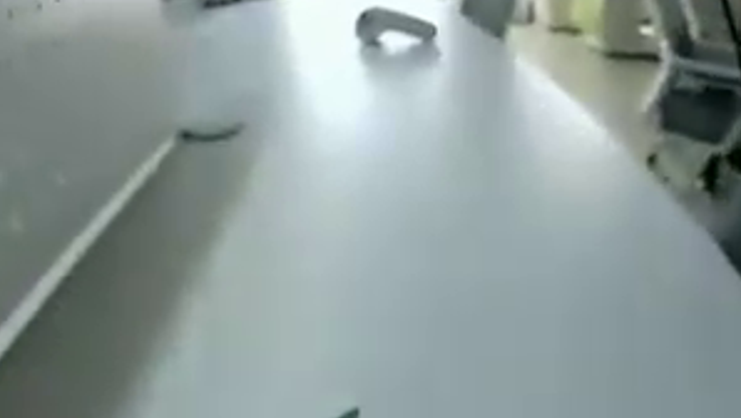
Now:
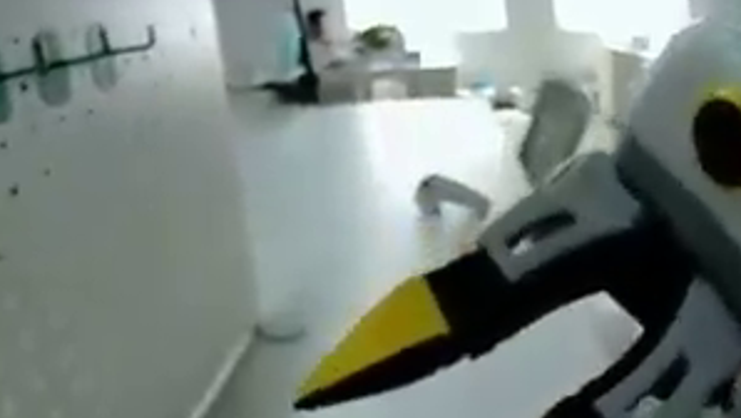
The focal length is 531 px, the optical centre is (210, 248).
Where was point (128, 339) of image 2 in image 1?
[4, 67]
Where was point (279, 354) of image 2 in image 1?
[209, 150]
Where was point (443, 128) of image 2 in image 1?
[376, 0]
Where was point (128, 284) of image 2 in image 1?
[4, 3]
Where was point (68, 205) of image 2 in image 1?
out of view
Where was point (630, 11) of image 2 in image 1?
out of view
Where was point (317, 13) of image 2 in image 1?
out of view
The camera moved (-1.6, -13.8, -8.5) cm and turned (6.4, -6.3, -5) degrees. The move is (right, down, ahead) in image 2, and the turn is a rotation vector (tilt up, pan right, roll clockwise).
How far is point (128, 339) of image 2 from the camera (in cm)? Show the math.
Same point in image 1: (4, 67)
Lens distortion: too large to triangulate
Estimated depth ≈ 36.2 cm
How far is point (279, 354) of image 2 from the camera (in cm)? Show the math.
Same point in image 1: (209, 150)
Lens distortion: small
With the camera's turn undone = (209, 150) rotated by (-6.4, 6.3, 5) degrees = (273, 213)
Parallax in y = 213 - 354 = -141 px
Pixels from centre = 213 - 248 = -35 px
Depth = (focal length × move down - pixels from centre × move ahead) / parallax = (531 × (-13.8) - (-35) × (-8.5)) / (-141) = (-7327.8 - 297.5) / (-141) = -7625.3 / (-141) = 54.1 cm
